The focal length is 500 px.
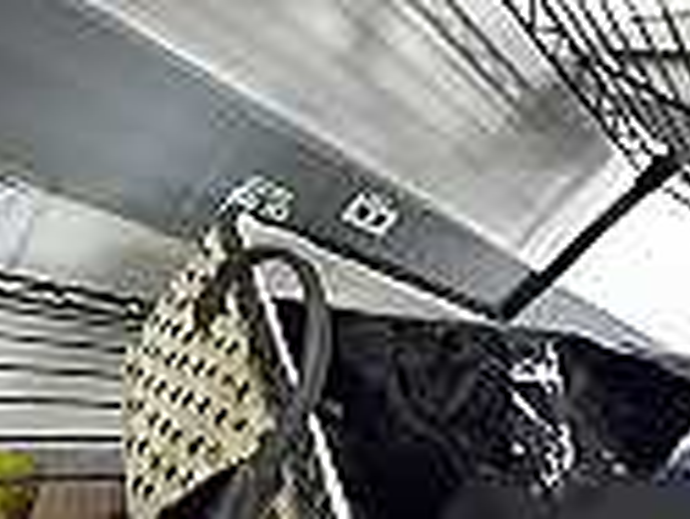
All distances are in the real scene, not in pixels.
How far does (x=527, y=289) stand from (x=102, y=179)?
648 millimetres

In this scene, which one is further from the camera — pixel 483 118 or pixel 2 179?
pixel 483 118

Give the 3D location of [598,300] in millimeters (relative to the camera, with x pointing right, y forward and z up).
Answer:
(533, 1072, -88)

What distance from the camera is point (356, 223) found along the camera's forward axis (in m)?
0.57

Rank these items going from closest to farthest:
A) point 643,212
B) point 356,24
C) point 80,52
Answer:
point 80,52, point 356,24, point 643,212

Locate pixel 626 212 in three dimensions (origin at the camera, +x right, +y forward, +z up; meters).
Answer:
(0.411, 0.751, 0.068)

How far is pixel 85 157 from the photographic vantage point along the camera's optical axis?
0.39 metres

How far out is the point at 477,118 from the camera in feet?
2.00

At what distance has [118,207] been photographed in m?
0.48

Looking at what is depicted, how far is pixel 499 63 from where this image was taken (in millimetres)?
571

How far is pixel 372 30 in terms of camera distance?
48.2 cm

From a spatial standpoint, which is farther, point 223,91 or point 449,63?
point 449,63

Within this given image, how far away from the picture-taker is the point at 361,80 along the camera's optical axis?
20.08 inches

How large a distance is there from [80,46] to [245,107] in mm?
133

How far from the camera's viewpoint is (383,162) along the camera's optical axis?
594 millimetres

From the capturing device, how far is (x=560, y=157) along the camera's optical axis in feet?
2.38

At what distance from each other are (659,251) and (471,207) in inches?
22.01

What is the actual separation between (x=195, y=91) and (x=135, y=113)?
52 mm

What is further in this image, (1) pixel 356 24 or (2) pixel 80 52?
(1) pixel 356 24

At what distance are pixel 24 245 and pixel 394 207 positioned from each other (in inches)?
15.28

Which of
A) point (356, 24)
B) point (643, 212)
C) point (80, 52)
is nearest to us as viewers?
point (80, 52)

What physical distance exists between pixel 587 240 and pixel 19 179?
2.437 ft

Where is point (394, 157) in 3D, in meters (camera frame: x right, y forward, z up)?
(0.058, 0.597, 0.121)
